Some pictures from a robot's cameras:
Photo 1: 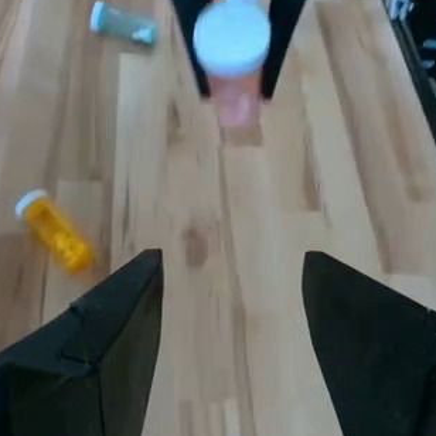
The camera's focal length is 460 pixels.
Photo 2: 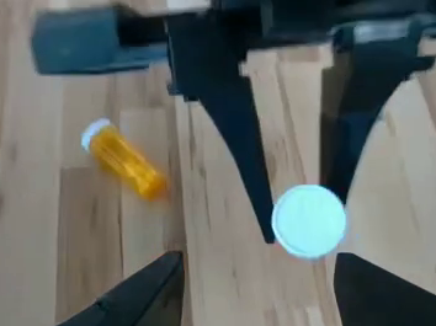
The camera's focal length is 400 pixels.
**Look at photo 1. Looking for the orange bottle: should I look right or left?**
left

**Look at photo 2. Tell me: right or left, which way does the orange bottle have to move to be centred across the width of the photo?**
right

